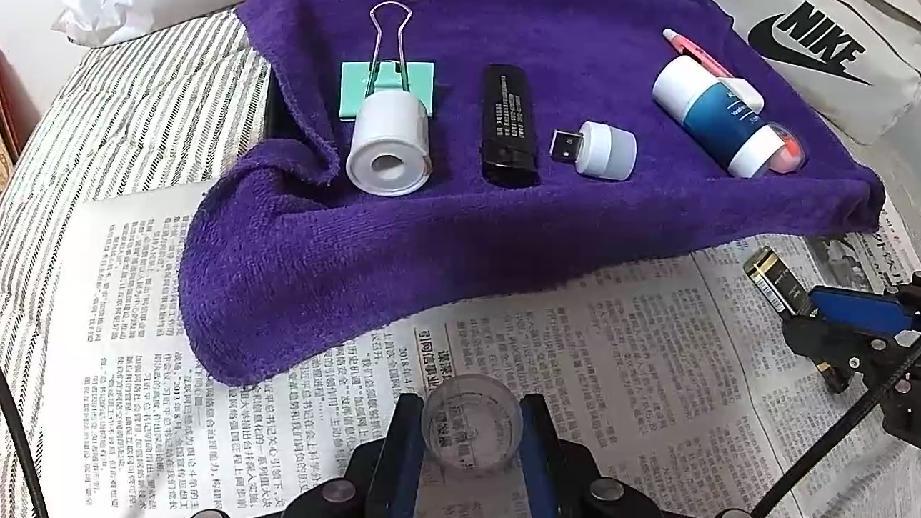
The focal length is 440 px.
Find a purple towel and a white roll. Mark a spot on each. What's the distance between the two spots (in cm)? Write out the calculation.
Purple towel: pixel (296, 261), depth ≈ 11.0 cm
White roll: pixel (387, 161), depth ≈ 14.7 cm
Gap across the image ≈ 4.2 cm
Depth gap = 14.7 − 11.0 = 3.7 cm
Straight-line distance = √(gap across the image² + depth gap²) = √(4.2² + 3.7²) = 5.6 cm
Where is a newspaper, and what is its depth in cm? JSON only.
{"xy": [664, 365], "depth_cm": 14.7}
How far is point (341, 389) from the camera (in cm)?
12.7
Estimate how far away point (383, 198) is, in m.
0.160
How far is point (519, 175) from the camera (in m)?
0.165
